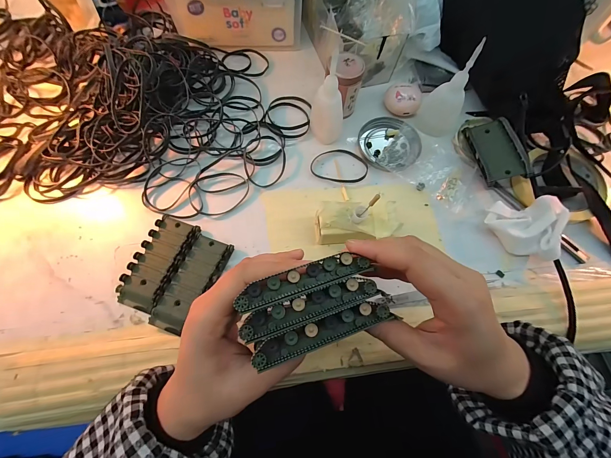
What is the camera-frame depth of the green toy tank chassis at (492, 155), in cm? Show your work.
Opposite edges: (484, 123), (511, 178)
Physical span parallel to the image plane ≈ 7.3 cm
Span in the image = sqrt((511 - 484)^2 + (178 - 123)^2) = 61 px
Focal length ≈ 270 px
Distance from the camera = focal length * physical span / span in the image = 270 * 7.3 / 61 = 32.3 cm
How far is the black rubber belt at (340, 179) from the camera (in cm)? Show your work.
Opposite edges: (311, 161), (368, 172)
Physical span parallel to the image plane ≈ 7.2 cm
Span in the image = sqrt((368 - 311)^2 + (172 - 161)^2) = 58 px
Distance from the camera = focal length * physical span / span in the image = 270 * 7.2 / 58 = 33.5 cm
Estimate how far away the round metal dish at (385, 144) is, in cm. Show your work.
Opposite edges: (357, 144), (421, 144)
Physical span parallel to the image plane ≈ 8.2 cm
Span in the image = 421 - 357 = 64 px
Distance from the camera = focal length * physical span / span in the image = 270 * 8.2 / 64 = 34.6 cm
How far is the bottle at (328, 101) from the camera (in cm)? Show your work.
Opposite edges: (334, 49), (334, 142)
Physical span parallel to the image plane ≈ 10.6 cm
Span in the image = 142 - 49 = 93 px
Distance from the camera = focal length * physical span / span in the image = 270 * 10.6 / 93 = 30.8 cm
